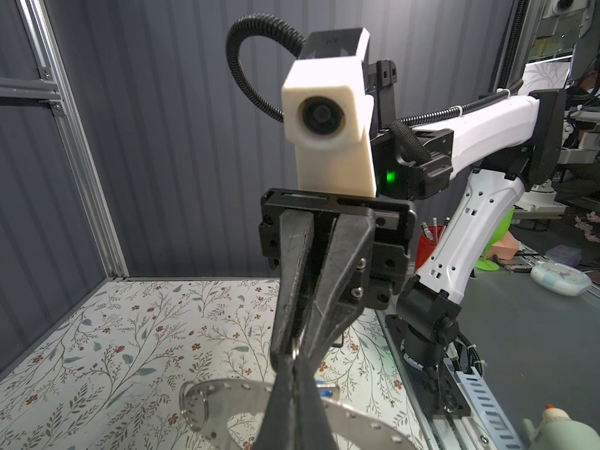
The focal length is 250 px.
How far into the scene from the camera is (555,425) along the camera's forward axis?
0.302 metres

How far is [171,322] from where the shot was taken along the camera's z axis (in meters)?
0.552

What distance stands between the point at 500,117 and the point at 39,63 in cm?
85.0

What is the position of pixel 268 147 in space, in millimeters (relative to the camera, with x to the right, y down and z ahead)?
(-79, -179, 630)

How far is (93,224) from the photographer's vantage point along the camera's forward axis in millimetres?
671

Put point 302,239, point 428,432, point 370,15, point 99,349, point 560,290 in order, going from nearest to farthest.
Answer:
point 302,239 < point 428,432 < point 99,349 < point 370,15 < point 560,290

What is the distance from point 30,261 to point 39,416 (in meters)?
0.297

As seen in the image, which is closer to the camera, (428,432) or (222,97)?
(428,432)

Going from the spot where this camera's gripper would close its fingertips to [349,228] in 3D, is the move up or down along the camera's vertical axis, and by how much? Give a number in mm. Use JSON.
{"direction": "up", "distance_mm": 49}

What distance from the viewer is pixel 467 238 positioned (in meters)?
0.391

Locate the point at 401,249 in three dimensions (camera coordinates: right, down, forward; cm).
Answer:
(6.5, 1.5, 16.6)

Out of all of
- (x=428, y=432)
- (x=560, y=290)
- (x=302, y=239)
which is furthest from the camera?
(x=560, y=290)

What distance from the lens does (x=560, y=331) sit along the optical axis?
53.8cm

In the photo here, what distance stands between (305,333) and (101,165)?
766mm

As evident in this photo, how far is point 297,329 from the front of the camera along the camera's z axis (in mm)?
126

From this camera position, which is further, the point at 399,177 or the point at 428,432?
the point at 428,432

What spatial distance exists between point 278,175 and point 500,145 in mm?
456

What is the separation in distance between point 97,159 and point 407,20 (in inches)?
31.27

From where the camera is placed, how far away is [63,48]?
54.4 centimetres

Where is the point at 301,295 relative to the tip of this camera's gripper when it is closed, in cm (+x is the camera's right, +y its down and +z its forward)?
(0.4, -1.3, 5.1)

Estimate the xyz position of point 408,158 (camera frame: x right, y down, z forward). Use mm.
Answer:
(101, -58, 240)

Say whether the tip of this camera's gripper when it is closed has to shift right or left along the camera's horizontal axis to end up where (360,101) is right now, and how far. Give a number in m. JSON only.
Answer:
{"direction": "right", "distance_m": 0.030}

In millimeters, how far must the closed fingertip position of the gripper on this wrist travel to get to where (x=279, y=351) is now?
20

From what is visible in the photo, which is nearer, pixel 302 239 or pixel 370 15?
pixel 302 239

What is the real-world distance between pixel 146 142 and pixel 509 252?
41.29 inches

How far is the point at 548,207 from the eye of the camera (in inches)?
41.24

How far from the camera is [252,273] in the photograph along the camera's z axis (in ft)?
2.523
